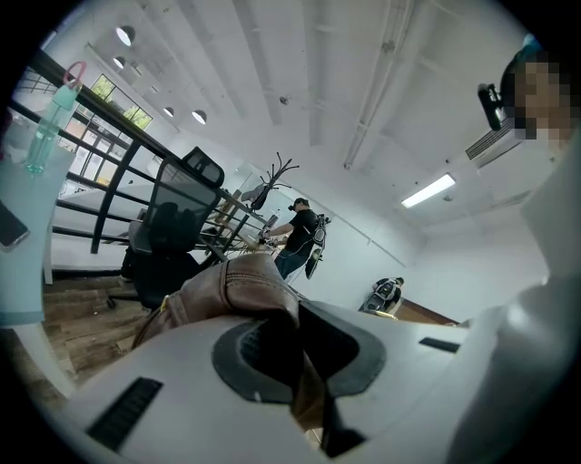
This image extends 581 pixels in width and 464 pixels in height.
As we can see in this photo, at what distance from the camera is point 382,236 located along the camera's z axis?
3076mm

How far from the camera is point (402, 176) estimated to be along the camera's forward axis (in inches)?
93.51

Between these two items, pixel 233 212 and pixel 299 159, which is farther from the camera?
pixel 299 159

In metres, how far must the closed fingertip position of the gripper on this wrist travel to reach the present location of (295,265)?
1.605

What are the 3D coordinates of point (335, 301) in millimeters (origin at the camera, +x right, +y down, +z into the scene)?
(1044, 1659, 3014)

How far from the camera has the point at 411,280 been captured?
2.802m

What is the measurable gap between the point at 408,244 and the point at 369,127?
2.960 m

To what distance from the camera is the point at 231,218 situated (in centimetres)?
180.8

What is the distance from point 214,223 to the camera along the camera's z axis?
157.9cm

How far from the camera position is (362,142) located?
2.282 m

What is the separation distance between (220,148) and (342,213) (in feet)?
14.752

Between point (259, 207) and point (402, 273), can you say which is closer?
point (259, 207)

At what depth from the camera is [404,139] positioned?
5.495 feet

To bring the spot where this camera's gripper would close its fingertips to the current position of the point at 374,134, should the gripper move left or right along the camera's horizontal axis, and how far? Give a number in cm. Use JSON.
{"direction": "right", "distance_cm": 148.8}

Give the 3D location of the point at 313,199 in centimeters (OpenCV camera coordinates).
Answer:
(55.2, -84.5, 341.9)

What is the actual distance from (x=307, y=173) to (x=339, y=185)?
0.930 meters

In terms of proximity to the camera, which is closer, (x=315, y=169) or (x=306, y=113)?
(x=306, y=113)

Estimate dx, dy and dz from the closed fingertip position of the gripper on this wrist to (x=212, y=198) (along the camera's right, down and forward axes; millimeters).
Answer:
(-622, -324, 849)

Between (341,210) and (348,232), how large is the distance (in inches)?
22.36

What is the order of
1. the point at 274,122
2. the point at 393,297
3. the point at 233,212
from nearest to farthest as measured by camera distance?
the point at 233,212
the point at 393,297
the point at 274,122

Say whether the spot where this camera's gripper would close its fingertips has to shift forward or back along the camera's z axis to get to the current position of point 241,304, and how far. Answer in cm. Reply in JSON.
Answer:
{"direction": "back", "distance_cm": 2.2}

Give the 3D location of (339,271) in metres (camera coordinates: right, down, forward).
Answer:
(1.147, 0.931, 3.113)

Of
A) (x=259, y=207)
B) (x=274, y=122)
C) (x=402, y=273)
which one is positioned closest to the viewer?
(x=259, y=207)

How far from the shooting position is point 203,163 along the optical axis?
0.790 metres

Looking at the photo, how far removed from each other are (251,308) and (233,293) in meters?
0.017

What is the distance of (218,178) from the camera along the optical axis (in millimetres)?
921

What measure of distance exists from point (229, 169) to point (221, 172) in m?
3.679
